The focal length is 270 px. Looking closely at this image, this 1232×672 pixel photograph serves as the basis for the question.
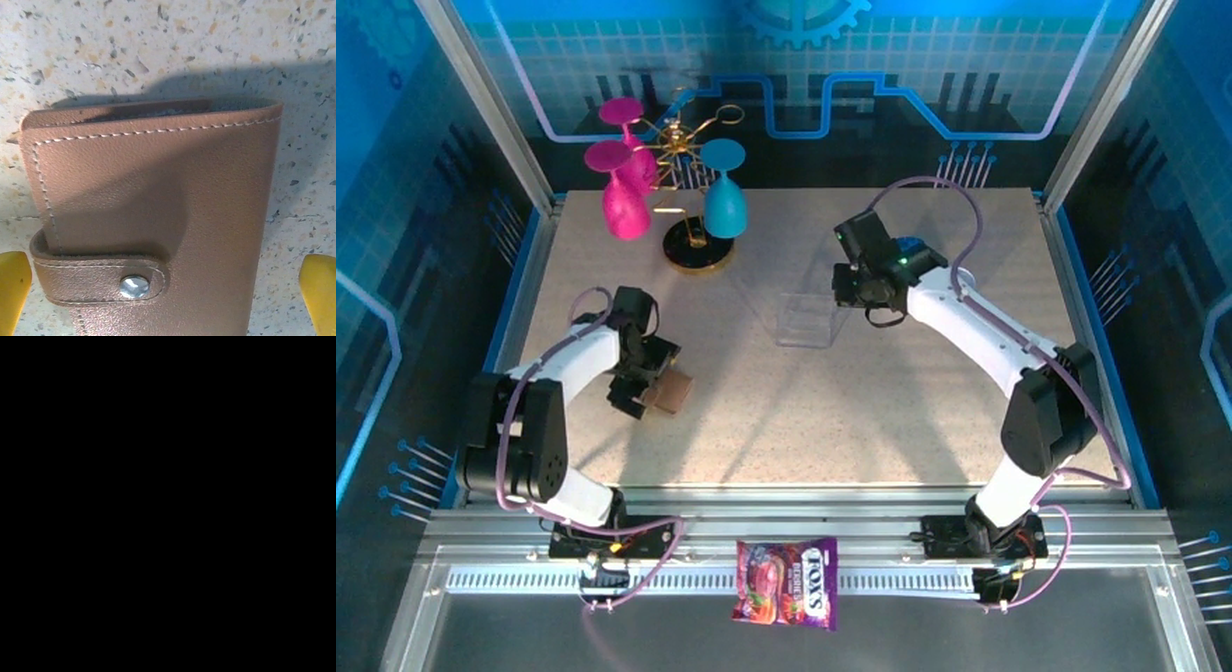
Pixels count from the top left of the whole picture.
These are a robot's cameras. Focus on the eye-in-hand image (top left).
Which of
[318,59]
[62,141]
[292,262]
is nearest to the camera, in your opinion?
[62,141]

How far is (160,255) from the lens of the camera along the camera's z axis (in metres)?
0.08

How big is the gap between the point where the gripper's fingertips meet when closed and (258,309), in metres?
0.08

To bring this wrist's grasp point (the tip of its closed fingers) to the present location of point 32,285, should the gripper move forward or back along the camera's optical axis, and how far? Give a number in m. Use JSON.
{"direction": "forward", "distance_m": 0.020}

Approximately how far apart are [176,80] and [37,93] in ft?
0.14

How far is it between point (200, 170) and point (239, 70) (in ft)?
0.12

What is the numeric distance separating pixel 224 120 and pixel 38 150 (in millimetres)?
46

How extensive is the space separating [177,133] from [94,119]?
0.03 m

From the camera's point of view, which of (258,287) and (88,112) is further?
(258,287)

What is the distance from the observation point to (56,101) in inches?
3.25

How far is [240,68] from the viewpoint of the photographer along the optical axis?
0.286ft

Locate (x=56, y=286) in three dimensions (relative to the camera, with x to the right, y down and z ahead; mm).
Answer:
(-33, 35, 80)

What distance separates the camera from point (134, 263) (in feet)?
0.26

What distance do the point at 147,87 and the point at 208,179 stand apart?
35 mm

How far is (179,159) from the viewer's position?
0.229 ft

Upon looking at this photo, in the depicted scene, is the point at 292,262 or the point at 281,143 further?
the point at 292,262

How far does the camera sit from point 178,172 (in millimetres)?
72

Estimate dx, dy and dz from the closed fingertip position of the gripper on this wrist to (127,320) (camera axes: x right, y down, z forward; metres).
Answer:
(-0.013, 0.018, 0.000)

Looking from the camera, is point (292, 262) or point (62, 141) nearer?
point (62, 141)

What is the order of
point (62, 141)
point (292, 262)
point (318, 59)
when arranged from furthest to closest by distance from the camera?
point (292, 262) > point (318, 59) > point (62, 141)

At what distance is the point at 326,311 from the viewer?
80mm

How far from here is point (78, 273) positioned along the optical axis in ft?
0.26

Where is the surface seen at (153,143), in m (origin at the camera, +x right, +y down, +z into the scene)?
(-0.004, -0.006, 0.068)

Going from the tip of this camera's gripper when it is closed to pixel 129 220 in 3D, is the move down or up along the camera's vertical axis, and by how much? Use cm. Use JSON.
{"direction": "up", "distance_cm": 1.9}

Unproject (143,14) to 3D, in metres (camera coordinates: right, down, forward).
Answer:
(-0.007, -0.043, 0.076)

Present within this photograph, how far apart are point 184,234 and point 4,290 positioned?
5.6cm

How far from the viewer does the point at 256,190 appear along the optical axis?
7.7cm
